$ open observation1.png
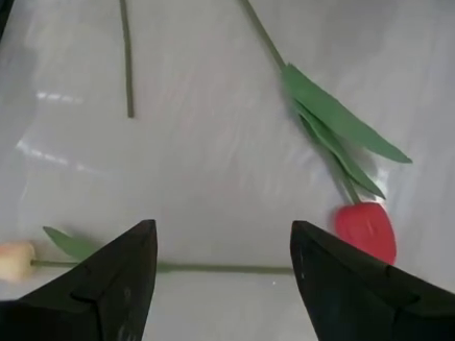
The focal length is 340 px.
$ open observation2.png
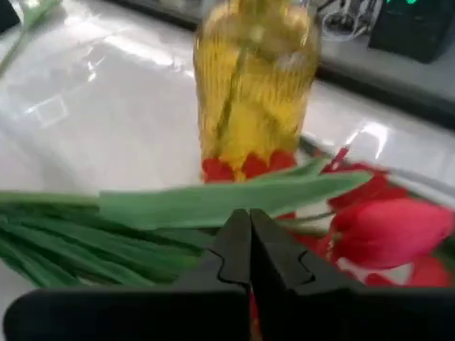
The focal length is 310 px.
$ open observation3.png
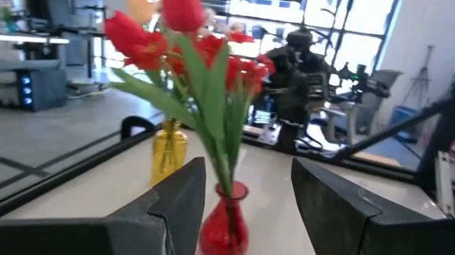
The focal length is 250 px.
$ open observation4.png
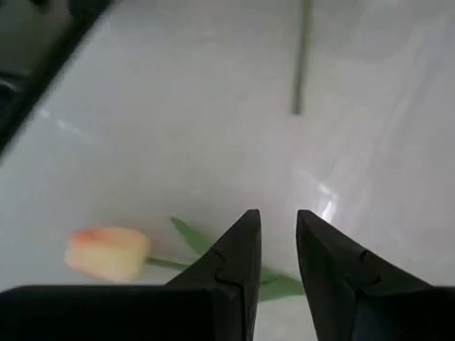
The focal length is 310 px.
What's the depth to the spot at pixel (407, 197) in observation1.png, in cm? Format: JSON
{"value_cm": 24.2}
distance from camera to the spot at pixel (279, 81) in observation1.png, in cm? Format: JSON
{"value_cm": 26.5}
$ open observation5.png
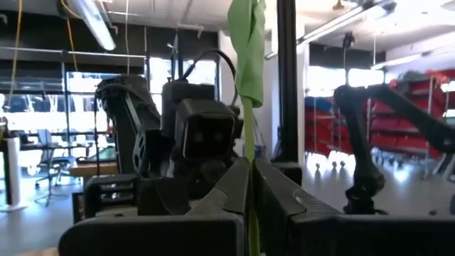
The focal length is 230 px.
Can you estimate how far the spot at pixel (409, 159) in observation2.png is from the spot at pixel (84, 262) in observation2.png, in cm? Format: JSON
{"value_cm": 23.3}
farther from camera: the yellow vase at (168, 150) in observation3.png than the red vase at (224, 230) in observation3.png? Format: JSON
{"value": true}
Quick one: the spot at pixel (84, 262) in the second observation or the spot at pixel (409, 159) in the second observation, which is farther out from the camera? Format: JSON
{"value": "spot at pixel (409, 159) in the second observation"}
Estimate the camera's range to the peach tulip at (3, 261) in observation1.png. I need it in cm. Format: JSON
{"value_cm": 24.9}
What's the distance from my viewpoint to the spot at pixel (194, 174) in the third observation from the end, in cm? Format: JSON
{"value_cm": 8.7}
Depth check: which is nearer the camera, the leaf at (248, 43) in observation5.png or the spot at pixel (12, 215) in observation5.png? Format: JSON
{"value": "leaf at (248, 43) in observation5.png"}
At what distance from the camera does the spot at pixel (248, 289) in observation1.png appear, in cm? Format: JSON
{"value_cm": 24.8}
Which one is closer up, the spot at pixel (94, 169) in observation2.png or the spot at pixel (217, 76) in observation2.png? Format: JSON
{"value": "spot at pixel (217, 76) in observation2.png"}
